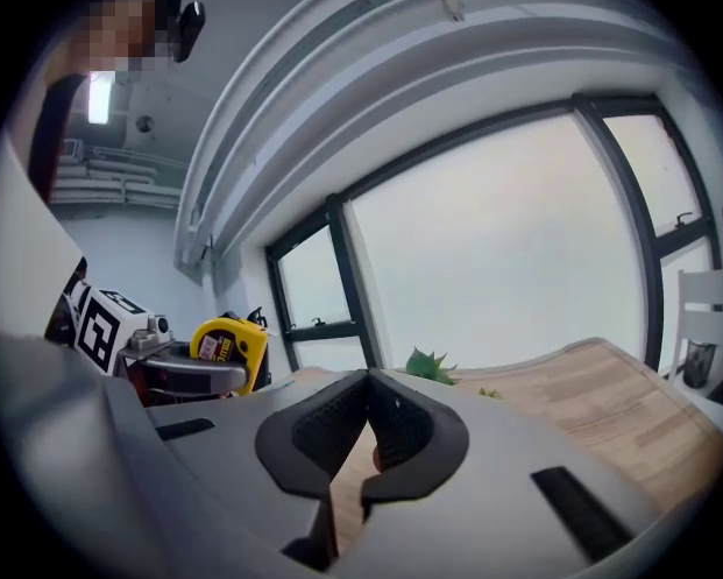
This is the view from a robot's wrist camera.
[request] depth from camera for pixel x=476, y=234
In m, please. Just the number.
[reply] 0.745
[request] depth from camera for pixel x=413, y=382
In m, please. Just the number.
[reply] 0.090
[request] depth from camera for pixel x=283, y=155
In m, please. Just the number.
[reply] 0.874
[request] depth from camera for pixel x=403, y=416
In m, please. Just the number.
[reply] 0.074
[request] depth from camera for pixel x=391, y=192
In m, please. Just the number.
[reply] 0.959
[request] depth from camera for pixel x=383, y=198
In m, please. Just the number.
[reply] 0.992
